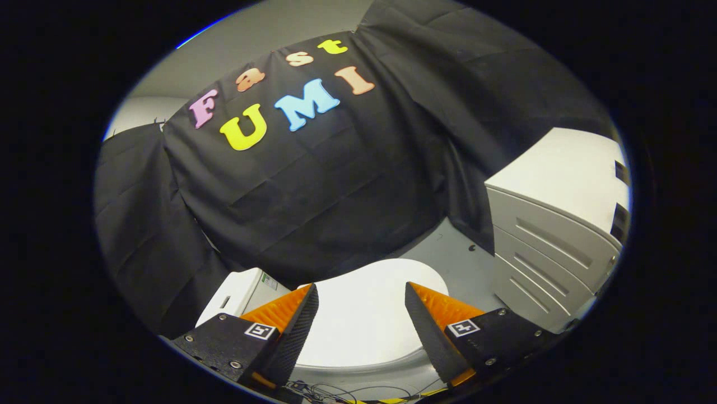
Where along the depth axis is the black cloth wall at 313,185, counting from the camera? Round it.
Roughly 108 cm
Which one's nearer, the surface at 298,202 or the toilet bowl at 366,318?
The toilet bowl at 366,318
Where along the depth axis is the surface at 452,173, counting from the camera? Round it.
Roughly 109 cm
What's the camera depth reading for the surface at 403,202? Round it.
Roughly 123 cm
